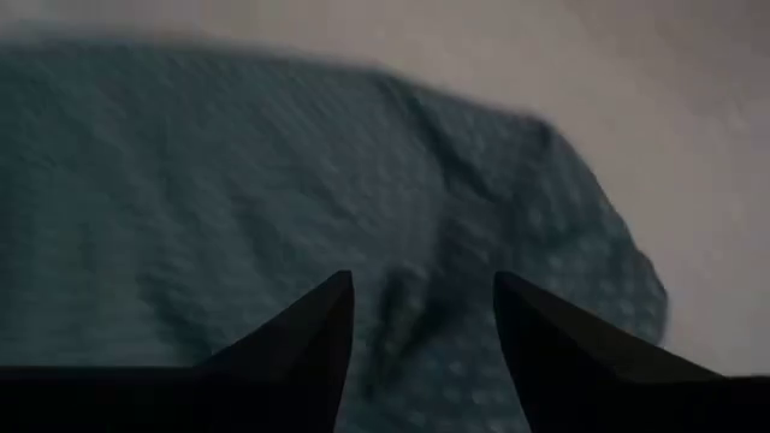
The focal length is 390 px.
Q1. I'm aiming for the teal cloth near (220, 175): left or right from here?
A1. left

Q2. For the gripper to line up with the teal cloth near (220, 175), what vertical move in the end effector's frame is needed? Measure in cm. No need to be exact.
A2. 1 up

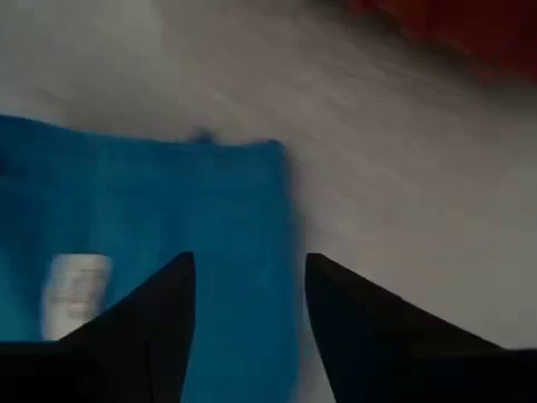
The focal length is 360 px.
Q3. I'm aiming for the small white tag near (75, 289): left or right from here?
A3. left

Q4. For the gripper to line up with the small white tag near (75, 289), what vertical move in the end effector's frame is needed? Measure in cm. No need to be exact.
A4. 6 down

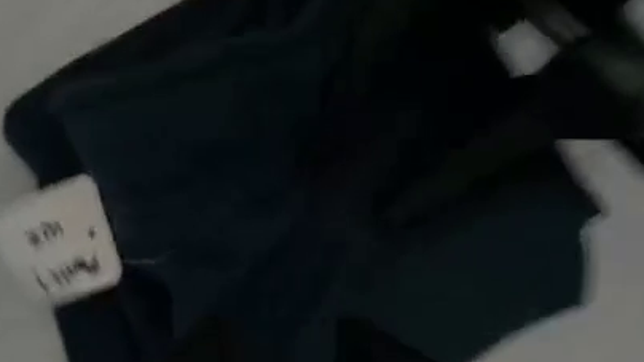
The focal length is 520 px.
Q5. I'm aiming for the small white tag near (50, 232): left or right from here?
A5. left

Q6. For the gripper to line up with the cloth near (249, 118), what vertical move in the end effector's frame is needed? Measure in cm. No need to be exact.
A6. 4 up

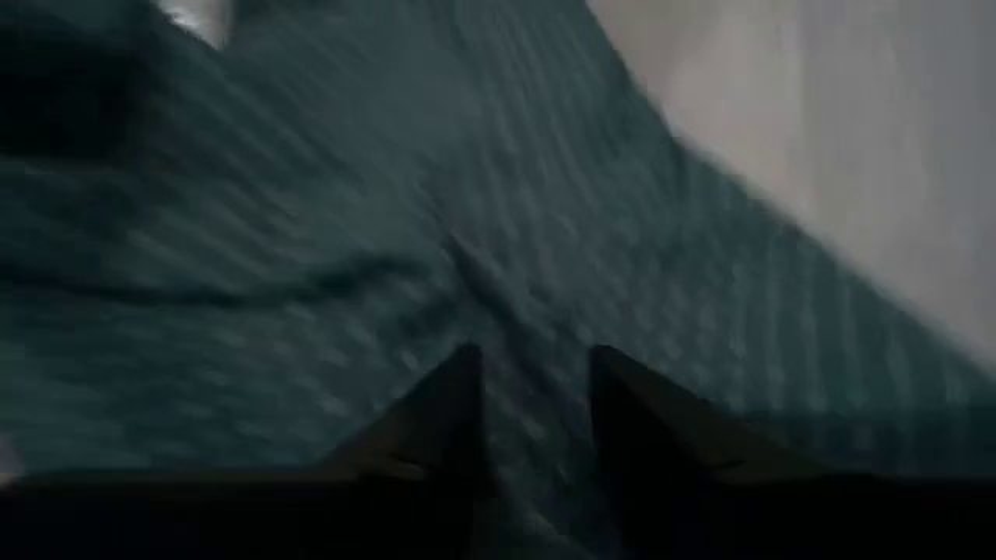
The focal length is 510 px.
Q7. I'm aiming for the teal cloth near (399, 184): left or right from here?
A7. left

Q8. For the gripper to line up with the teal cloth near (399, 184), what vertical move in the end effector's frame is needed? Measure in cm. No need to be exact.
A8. 3 up

